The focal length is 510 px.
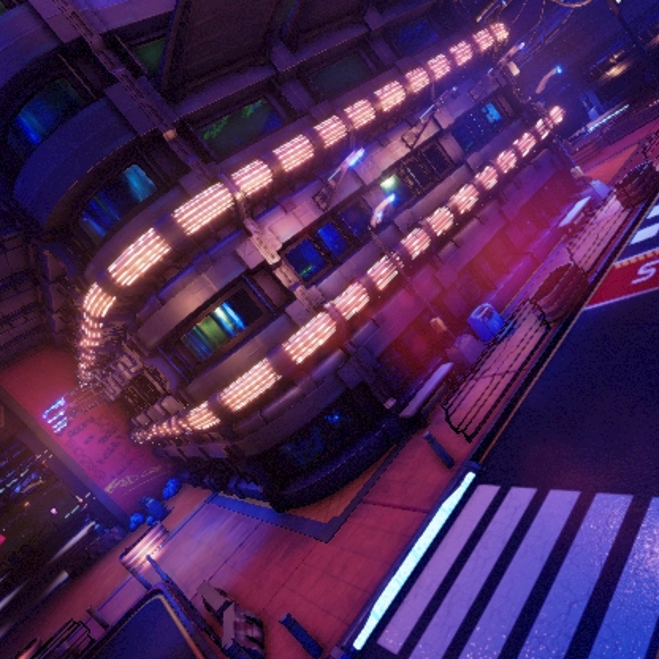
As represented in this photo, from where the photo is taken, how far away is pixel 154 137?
14926mm

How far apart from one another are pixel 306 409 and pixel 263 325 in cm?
284

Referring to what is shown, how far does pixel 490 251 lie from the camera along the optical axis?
20.6 m

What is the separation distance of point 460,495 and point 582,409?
131 inches

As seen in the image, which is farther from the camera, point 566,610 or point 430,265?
point 430,265

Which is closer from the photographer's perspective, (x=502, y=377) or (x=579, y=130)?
(x=502, y=377)

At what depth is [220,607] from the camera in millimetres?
13073

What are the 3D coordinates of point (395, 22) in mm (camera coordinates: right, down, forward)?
(2804, -12813, 20389)

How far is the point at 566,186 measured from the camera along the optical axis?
76.2 ft

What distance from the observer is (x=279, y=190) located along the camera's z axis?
53.0 ft

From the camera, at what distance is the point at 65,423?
31804 mm

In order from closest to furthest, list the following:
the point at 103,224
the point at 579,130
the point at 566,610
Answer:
the point at 566,610
the point at 103,224
the point at 579,130

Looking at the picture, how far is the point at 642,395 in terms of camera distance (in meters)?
9.71

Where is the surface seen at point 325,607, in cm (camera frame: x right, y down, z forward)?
(-1, 603, 1143)

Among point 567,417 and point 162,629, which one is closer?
point 567,417

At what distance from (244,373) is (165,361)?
3.41 metres

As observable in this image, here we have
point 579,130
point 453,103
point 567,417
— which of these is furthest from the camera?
point 579,130

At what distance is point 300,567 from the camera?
542 inches

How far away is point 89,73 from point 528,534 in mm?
16095

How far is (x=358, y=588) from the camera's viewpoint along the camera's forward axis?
437 inches

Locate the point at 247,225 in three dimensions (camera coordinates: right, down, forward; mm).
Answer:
(-2317, -3097, 15182)

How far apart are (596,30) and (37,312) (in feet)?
160

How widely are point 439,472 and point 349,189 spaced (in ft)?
32.4
